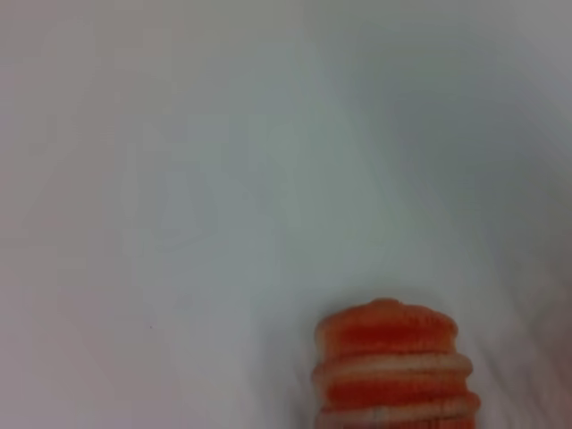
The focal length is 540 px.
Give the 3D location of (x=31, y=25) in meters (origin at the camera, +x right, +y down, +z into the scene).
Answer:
(-0.118, -0.091, 0.261)

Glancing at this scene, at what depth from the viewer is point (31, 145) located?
241 mm

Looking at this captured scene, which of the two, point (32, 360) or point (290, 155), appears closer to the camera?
point (32, 360)

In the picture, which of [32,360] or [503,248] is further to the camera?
[503,248]

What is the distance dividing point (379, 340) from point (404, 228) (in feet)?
0.25

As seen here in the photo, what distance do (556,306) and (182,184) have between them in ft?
0.58

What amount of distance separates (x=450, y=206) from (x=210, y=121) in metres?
0.12

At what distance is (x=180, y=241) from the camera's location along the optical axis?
9.30 inches

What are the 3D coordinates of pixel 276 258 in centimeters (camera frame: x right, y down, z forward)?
(-0.2, 1.9, 24.0)

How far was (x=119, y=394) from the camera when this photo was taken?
0.695ft

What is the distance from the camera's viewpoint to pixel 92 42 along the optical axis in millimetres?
263

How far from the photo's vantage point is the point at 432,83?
28.3 cm

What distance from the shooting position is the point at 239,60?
0.893 ft

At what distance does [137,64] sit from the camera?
262mm

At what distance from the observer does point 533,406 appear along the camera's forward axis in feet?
0.77

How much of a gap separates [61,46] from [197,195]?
0.10m
